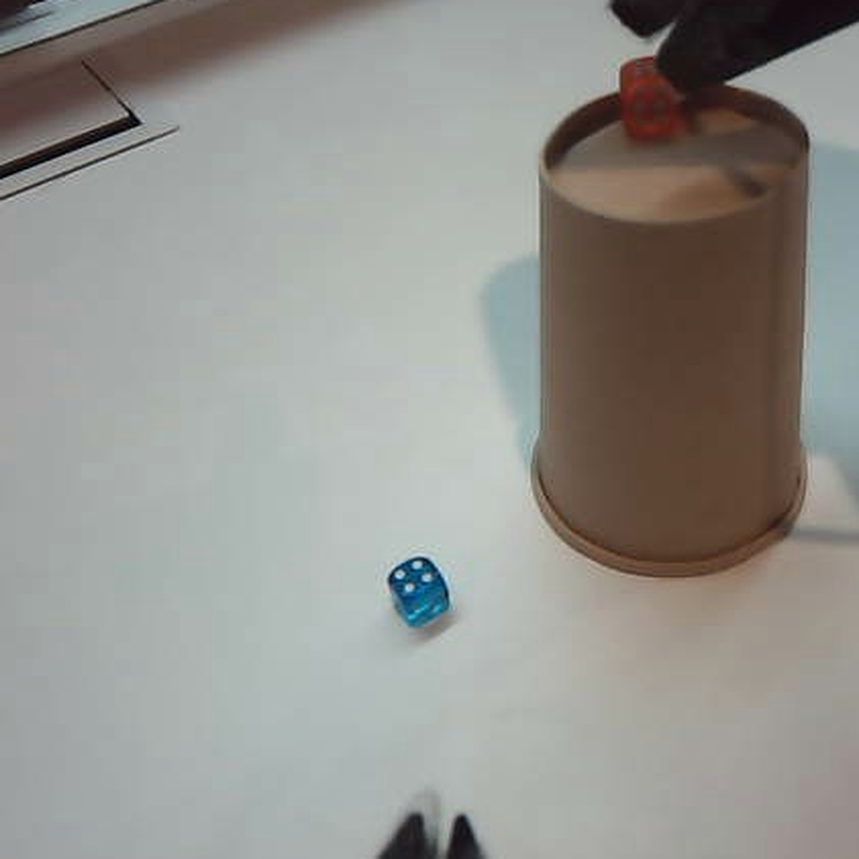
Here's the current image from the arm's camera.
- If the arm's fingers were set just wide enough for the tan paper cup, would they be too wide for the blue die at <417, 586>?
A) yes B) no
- A) yes
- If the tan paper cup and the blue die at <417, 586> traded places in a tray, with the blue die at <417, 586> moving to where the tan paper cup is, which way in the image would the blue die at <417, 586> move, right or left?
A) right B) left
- A) right
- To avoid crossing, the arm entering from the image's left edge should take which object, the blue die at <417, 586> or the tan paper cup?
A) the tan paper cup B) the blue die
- B) the blue die
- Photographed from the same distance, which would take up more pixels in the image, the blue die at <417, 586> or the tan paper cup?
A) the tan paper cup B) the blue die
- A) the tan paper cup
